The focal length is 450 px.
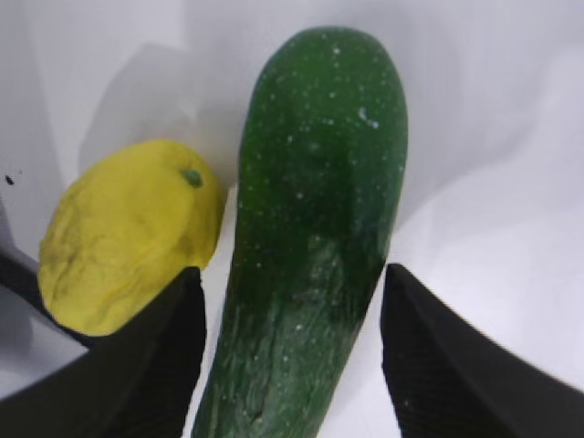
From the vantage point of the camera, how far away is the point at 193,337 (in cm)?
10.7

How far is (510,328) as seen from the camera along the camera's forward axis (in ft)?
0.457

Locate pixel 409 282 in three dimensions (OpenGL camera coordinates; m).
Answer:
(0.027, -0.019, -0.105)

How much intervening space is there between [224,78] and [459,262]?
9.0 cm

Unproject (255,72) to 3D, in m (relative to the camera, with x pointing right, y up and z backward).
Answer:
(-0.011, 0.038, -0.132)

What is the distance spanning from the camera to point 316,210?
104mm

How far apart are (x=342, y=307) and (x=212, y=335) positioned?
8.6cm

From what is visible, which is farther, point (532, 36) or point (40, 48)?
point (40, 48)

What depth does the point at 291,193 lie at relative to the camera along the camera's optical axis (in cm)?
10.4

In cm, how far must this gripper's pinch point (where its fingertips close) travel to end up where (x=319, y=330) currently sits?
1.4

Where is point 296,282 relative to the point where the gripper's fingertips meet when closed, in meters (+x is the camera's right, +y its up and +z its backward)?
(0.002, 0.006, 0.013)

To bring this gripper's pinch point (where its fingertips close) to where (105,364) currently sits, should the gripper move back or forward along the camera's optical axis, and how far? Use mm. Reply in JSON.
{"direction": "back", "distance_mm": 47}

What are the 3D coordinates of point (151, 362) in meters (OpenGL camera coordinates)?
(-0.025, -0.028, -0.077)

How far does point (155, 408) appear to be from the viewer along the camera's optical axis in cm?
8.0

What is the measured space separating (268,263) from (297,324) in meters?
0.017

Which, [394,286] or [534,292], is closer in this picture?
[394,286]

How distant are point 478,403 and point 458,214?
0.075 metres

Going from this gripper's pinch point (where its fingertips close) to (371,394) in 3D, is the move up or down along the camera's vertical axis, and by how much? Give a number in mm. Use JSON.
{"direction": "down", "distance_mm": 45}

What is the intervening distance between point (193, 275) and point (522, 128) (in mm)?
92

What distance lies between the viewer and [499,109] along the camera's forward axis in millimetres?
117

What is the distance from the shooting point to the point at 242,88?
0.442 ft

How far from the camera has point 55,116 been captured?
157 millimetres

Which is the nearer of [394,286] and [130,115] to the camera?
[394,286]

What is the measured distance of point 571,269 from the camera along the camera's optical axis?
0.127m
